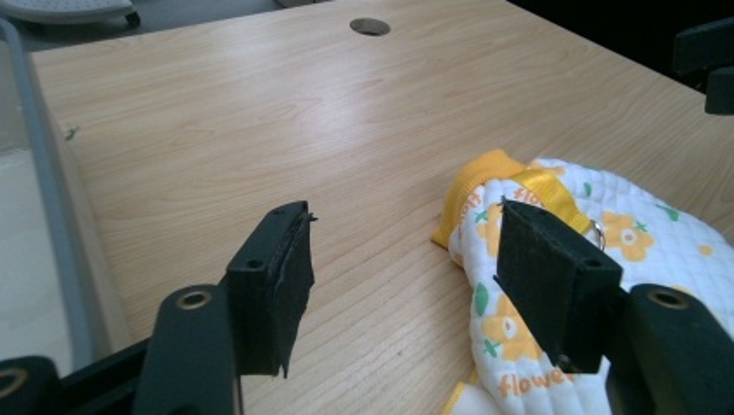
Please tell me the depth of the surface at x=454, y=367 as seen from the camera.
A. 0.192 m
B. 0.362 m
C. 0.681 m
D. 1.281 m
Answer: A.
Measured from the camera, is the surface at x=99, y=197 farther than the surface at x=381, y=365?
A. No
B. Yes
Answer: B.
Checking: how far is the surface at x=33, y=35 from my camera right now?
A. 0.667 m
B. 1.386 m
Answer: B.
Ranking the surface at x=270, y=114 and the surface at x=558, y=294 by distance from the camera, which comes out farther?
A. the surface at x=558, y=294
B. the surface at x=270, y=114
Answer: B.
